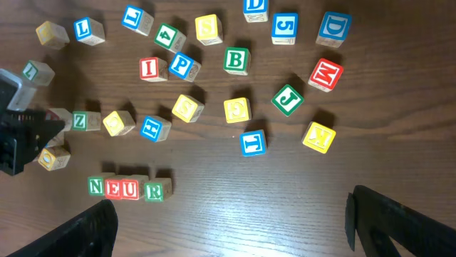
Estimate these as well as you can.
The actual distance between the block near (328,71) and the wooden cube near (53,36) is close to 42.8 centimetres.
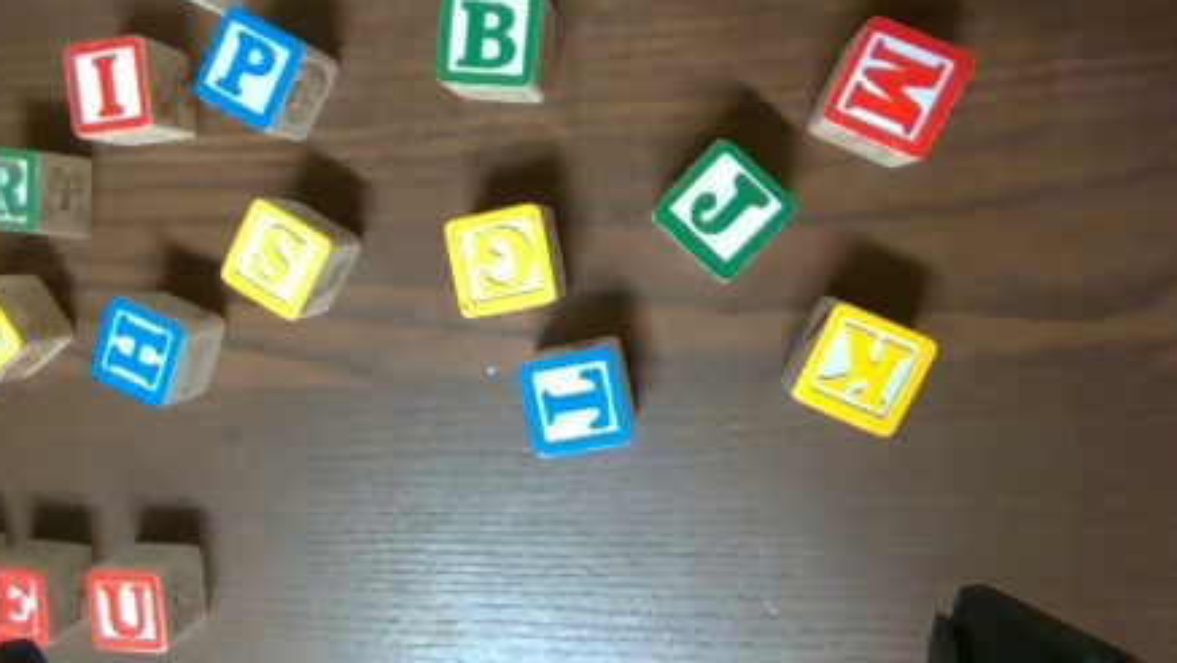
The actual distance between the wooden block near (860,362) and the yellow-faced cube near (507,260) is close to 10.5 centimetres.
